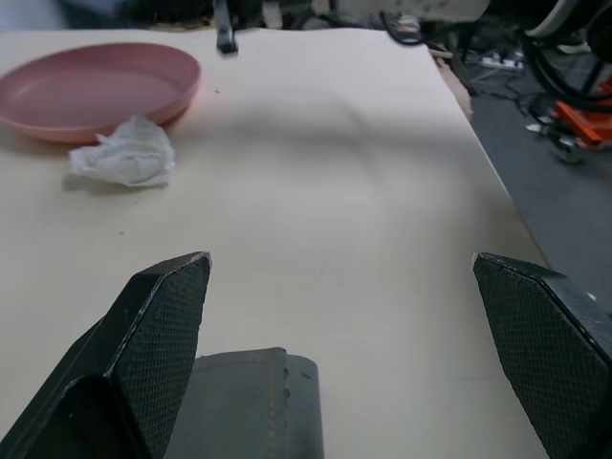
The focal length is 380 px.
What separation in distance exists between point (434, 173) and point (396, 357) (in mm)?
163

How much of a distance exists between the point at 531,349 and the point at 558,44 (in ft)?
0.908

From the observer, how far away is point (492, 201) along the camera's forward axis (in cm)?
27.6

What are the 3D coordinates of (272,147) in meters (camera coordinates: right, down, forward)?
(-0.030, -0.072, 0.325)

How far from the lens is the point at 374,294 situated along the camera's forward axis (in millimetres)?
218

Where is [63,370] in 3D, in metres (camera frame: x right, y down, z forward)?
(-0.037, 0.021, 0.057)

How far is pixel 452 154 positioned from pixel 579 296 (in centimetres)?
27.0

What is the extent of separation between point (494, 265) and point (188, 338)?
7.4 cm

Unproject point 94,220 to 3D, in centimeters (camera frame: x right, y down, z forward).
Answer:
(-15.1, -0.8, 26.6)

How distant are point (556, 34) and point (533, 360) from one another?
0.273m

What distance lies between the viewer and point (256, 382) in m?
0.150

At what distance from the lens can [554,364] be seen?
0.224 feet

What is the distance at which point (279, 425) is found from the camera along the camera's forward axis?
0.480ft

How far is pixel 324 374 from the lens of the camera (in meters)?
0.186

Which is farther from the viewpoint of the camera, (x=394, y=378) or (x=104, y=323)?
(x=394, y=378)

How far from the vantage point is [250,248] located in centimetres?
24.4

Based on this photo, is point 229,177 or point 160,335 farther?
point 229,177

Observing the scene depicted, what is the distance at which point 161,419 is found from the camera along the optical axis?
0.068m

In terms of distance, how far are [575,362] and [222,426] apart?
4.88 inches

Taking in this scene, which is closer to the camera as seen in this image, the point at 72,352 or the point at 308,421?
the point at 72,352

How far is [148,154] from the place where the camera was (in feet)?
0.922

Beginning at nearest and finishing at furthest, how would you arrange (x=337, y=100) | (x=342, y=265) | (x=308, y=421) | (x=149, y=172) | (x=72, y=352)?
(x=72, y=352) < (x=308, y=421) < (x=342, y=265) < (x=149, y=172) < (x=337, y=100)

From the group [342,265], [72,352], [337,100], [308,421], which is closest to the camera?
[72,352]
